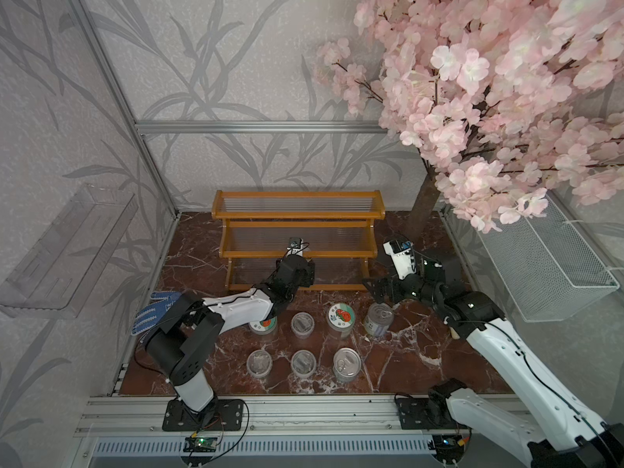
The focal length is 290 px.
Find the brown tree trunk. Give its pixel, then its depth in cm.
(417, 222), 91.5 cm
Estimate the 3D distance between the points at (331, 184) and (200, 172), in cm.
52.5
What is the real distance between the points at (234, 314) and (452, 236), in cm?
100.6
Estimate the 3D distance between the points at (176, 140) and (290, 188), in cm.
45.7
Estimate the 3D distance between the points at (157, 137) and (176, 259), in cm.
44.2
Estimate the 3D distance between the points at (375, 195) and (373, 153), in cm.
27.7
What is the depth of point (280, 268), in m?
0.70
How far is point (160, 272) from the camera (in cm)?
105.0
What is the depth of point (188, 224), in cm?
119.2
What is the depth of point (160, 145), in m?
1.03
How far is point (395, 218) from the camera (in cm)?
121.2
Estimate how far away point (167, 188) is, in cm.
116.9
